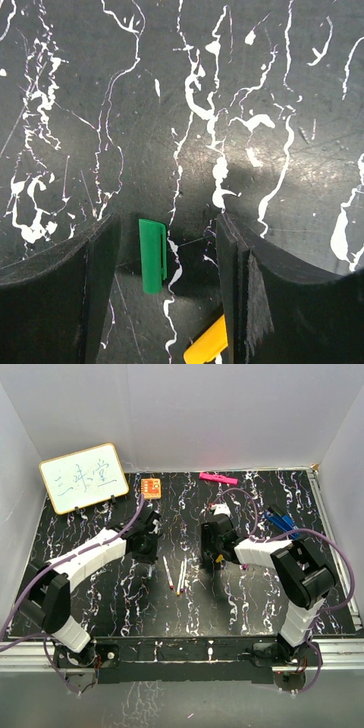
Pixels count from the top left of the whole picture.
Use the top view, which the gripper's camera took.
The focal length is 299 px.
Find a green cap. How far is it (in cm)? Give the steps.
Pixel: (152, 254)
Endpoints: (152, 220), (156, 293)
Size in the image = √((156 - 152)² + (293 - 220)²) = 73 px
Actual size ≈ 4.1 cm
Depth = focal length · actual size / size in the image = 299 · 4.1 / 73 = 16.8 cm
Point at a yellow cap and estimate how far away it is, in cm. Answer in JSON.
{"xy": [206, 347], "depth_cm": 16.4}
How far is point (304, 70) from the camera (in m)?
0.164
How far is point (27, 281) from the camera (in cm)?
6.1
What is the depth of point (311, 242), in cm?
16.4
